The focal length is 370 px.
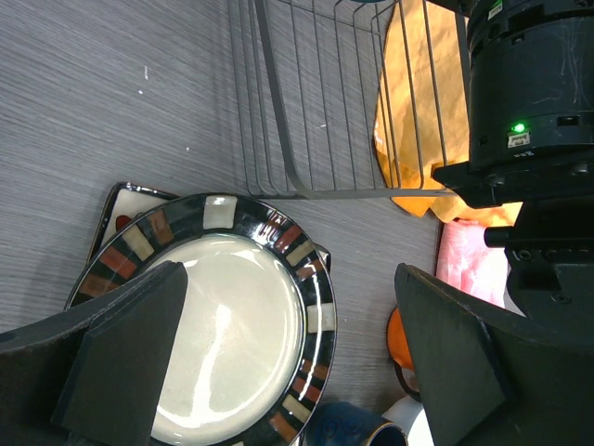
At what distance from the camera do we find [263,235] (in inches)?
12.15

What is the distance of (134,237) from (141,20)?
0.18 meters

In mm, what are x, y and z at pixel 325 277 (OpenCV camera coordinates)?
(25, 49, 339)

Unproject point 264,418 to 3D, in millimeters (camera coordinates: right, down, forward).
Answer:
(-28, 161, 301)

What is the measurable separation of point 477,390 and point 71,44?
0.32m

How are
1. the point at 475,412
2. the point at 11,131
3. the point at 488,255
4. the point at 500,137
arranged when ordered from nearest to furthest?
the point at 475,412
the point at 500,137
the point at 11,131
the point at 488,255

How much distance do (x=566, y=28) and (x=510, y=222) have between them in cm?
47.7

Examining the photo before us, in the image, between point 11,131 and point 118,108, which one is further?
point 118,108

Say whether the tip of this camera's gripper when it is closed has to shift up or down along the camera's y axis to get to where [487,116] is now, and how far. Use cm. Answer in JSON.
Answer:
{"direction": "up", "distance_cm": 5.9}

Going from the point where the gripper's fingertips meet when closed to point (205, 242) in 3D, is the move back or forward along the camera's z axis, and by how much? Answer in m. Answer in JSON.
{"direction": "forward", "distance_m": 0.134}

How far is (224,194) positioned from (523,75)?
209 mm

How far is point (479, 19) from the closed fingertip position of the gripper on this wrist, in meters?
0.13

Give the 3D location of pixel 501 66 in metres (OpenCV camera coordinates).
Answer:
(0.076, -0.059, 0.135)

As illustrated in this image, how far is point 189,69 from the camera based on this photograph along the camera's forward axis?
31.2cm

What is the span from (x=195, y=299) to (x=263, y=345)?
2.94 inches

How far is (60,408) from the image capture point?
6.9cm

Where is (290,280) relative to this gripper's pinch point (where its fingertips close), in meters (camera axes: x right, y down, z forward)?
(-0.003, 0.031, 0.178)

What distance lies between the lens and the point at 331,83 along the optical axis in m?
0.41

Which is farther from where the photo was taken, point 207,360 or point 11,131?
point 207,360

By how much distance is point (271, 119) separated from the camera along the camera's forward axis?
36.1 cm

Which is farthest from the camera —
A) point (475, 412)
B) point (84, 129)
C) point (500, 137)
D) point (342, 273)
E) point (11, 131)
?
point (342, 273)

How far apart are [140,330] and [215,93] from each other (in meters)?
0.27

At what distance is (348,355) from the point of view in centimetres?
39.8

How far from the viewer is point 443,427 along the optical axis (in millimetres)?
103

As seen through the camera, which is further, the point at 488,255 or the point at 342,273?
the point at 488,255

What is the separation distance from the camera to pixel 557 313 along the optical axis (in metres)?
0.15

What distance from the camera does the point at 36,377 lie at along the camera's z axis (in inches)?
2.46
